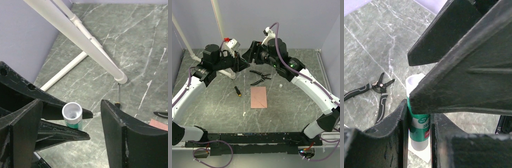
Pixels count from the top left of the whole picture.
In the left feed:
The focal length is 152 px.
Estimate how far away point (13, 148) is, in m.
0.09
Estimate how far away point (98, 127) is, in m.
0.51
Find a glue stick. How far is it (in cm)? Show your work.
Pixel: (71, 117)
Edges: (62, 115), (82, 116)
Size in pixels = sqrt((82 - 62)^2 + (116 - 115)^2) = 20 px
Physical size: about 2.0 cm
Depth = focal length * physical size / size in pixels = 152 * 2.0 / 20 = 15.2 cm
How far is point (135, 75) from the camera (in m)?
0.50
